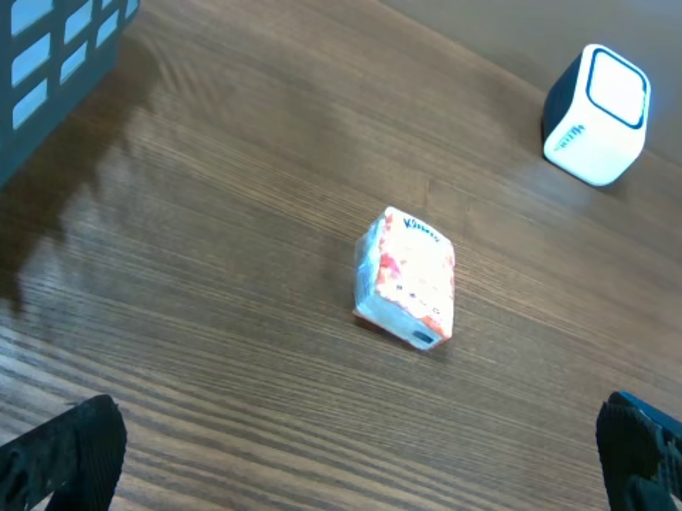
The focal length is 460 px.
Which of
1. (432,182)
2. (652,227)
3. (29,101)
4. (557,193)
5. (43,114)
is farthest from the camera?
(652,227)

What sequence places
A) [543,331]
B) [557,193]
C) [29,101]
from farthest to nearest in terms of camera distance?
[557,193]
[543,331]
[29,101]

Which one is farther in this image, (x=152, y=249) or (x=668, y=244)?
(x=668, y=244)

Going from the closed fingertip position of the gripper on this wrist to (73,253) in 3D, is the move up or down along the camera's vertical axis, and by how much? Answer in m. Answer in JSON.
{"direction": "up", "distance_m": 0.035}

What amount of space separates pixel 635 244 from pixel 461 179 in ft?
0.675

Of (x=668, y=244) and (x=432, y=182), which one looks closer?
(x=432, y=182)

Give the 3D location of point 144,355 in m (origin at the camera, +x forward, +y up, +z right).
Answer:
(0.210, -0.045, -0.088)

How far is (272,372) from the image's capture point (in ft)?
0.746

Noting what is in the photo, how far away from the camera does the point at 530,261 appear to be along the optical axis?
0.358 metres

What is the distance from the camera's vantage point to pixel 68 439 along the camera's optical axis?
0.258 ft

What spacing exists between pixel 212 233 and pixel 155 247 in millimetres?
31

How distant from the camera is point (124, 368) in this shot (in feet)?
0.668

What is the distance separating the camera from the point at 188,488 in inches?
7.33

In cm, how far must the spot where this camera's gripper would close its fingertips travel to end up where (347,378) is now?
14.9

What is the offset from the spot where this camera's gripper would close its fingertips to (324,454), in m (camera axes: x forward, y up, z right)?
(0.119, -0.059, -0.011)

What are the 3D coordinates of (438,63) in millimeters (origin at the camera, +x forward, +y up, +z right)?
(499, 211, 107)

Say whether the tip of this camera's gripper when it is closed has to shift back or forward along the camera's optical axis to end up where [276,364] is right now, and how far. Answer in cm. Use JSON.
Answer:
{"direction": "forward", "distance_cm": 13.6}

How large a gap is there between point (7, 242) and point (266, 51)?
9.87 inches

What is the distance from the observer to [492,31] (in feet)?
1.792

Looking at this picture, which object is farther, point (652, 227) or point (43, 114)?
point (652, 227)

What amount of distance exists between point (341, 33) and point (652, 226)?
0.386 m

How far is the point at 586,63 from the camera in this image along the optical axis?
457mm

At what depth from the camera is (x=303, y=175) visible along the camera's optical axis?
316 mm

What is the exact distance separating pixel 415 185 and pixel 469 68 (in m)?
0.248

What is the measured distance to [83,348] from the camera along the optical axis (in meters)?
0.202

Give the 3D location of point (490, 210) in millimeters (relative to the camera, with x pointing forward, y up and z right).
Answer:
(377, 37, 124)

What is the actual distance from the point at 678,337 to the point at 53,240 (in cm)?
46.0
